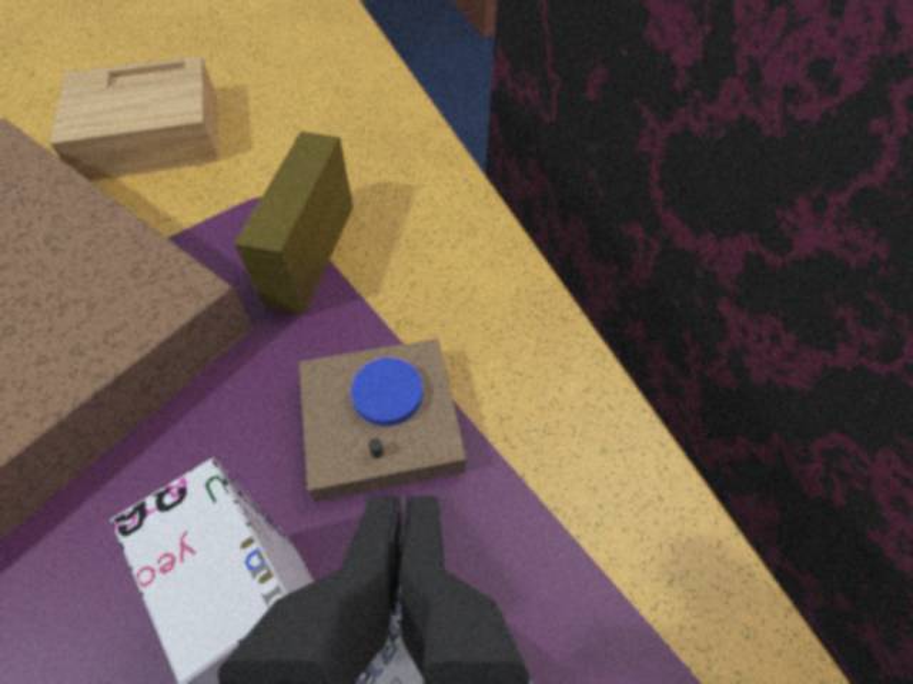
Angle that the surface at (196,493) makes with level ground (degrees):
0 deg
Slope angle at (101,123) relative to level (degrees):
0 deg
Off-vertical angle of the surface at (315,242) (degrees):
0 deg
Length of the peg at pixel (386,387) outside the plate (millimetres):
6 millimetres
